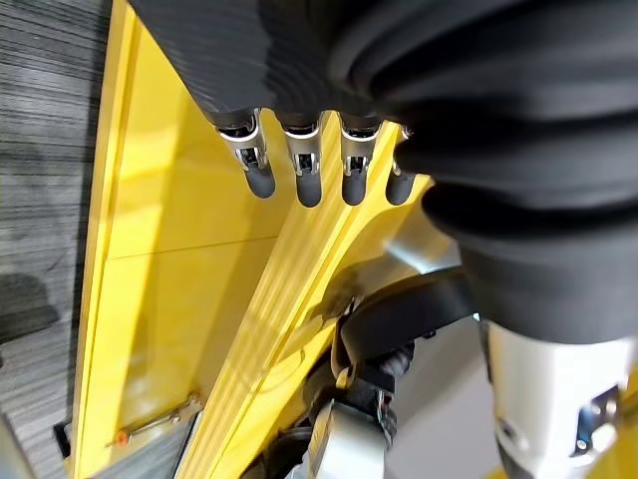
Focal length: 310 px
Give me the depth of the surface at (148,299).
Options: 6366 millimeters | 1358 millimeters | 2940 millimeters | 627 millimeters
627 millimeters

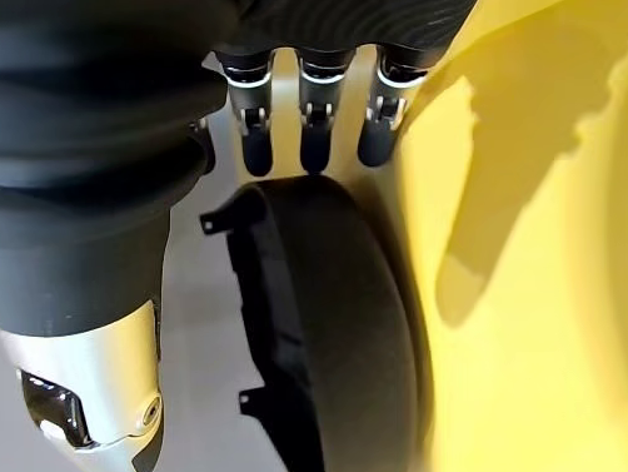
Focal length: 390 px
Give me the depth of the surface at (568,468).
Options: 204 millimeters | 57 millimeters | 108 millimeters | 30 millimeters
108 millimeters

